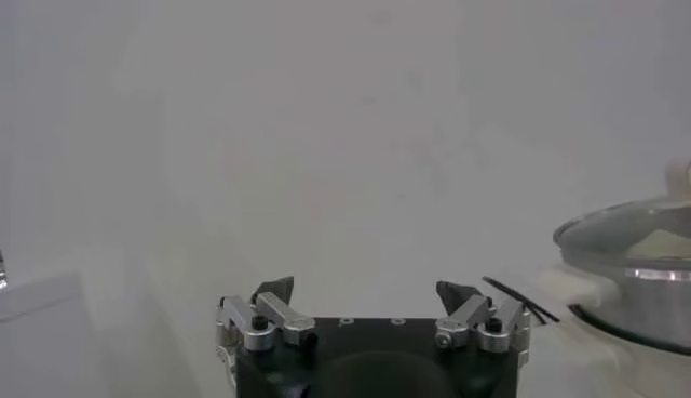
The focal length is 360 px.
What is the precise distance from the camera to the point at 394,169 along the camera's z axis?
0.652 meters

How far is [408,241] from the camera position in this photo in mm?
659

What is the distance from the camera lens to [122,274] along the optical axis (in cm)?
70.5

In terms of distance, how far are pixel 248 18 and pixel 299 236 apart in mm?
418

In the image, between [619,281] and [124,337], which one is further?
[124,337]

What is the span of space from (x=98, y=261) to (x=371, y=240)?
21.62 inches

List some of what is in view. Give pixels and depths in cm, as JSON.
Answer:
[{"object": "steamer", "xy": [637, 286], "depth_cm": 29.3}]

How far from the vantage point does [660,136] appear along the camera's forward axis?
61.6 centimetres

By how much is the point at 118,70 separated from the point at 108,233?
1.045 ft

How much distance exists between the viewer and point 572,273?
0.347 metres

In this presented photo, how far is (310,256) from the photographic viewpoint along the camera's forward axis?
674 millimetres

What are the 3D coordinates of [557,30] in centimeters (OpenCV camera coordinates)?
(36.9, -29.7, 61.7)

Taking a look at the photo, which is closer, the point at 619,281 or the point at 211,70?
the point at 619,281

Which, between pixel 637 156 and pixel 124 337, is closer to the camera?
pixel 637 156

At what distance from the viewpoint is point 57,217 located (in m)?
0.708

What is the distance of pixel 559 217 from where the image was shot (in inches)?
25.14

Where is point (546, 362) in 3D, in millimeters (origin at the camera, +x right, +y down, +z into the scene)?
(312, 253, 550)

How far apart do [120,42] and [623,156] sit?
0.961m
